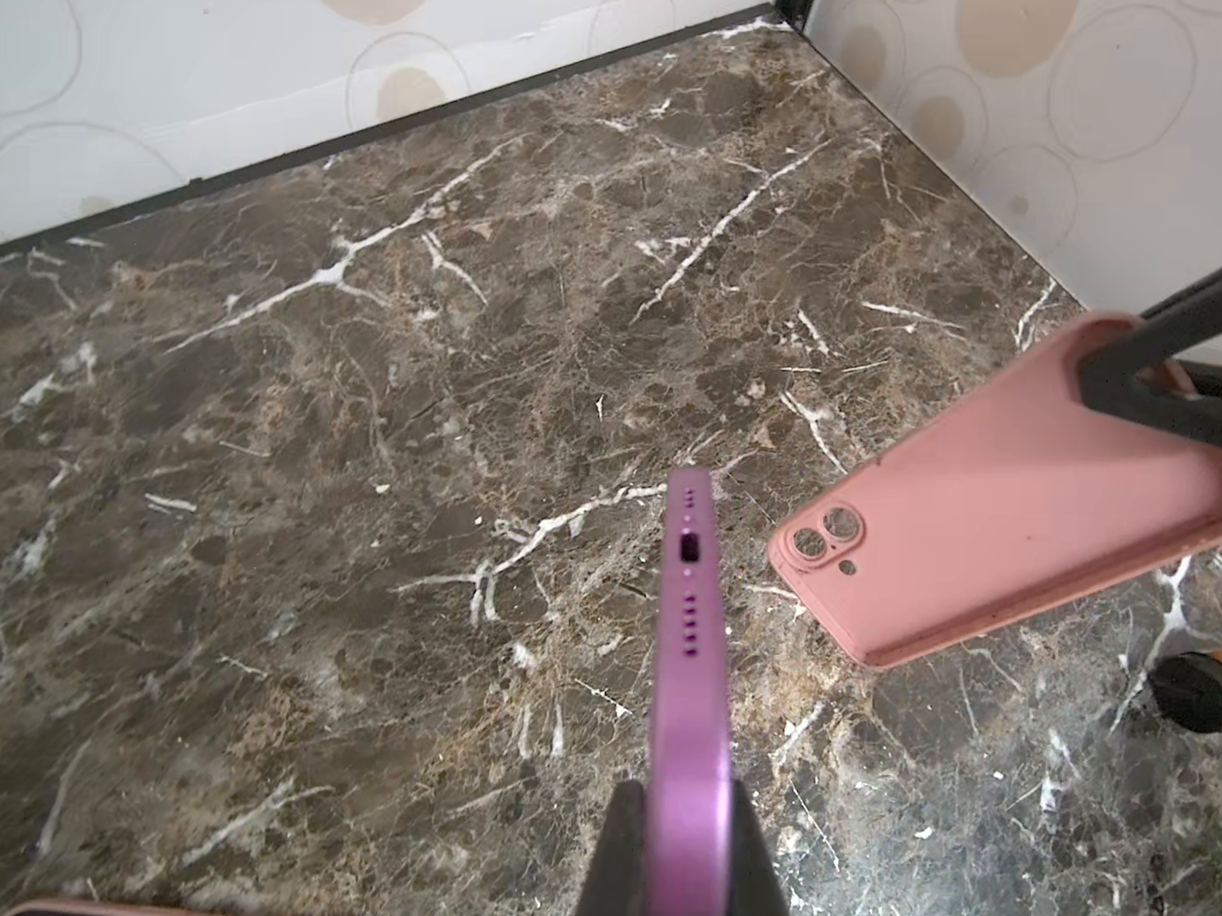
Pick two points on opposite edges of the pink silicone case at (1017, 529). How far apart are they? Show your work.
Physical size ≈ 7.5 cm
Edges: (940, 416), (1067, 601)
Size in the image = √((1067 - 940)² + (601 - 416)²) = 224 px
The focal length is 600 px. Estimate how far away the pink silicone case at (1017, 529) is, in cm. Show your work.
Depth = focal length × physical size / size in the image = 600 × 7.5 / 224 = 20.1 cm
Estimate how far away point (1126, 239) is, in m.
0.52
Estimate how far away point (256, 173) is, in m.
0.42
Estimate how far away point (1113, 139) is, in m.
0.50
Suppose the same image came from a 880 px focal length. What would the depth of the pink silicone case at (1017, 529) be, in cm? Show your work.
Depth = focal length × physical size / size in the image = 880 × 7.5 / 224 = 29.5 cm
